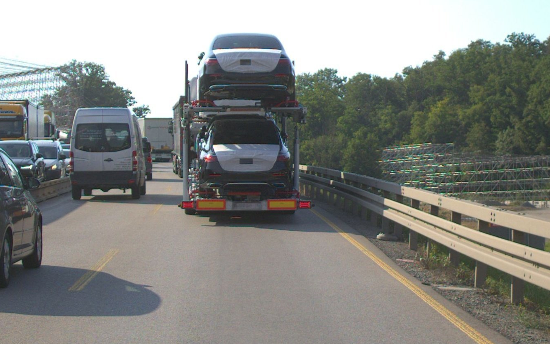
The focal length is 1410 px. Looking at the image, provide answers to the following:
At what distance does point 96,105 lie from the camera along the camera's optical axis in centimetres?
3937

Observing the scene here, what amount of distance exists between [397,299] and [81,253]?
22.5 ft

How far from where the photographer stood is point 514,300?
50.0 feet

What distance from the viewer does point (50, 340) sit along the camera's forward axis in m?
11.2

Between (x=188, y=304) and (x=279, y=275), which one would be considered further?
(x=279, y=275)

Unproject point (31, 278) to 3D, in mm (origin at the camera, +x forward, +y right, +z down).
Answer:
(16467, -2857, 1234)

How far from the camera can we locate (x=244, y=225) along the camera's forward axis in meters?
26.7

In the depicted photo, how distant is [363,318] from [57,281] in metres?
4.57

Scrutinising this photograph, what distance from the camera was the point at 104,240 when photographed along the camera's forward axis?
900 inches

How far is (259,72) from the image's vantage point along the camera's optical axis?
2672 cm

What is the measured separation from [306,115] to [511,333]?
732 inches

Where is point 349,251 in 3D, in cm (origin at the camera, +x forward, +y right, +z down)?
(2072, 110, 116)

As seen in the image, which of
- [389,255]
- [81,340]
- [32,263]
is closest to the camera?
[81,340]

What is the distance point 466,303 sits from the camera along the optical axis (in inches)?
568

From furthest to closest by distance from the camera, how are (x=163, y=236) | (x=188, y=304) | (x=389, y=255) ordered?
1. (x=163, y=236)
2. (x=389, y=255)
3. (x=188, y=304)

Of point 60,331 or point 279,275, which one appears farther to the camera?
point 279,275

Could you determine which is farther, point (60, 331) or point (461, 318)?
point (461, 318)

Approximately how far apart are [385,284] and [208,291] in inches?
85.9

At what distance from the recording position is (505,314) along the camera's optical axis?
13.9 meters

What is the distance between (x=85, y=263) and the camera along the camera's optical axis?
61.1 ft

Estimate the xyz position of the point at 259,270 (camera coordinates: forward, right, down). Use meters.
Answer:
(17.64, -0.20, 1.23)

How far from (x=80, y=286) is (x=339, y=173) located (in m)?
25.3

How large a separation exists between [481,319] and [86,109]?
27456mm
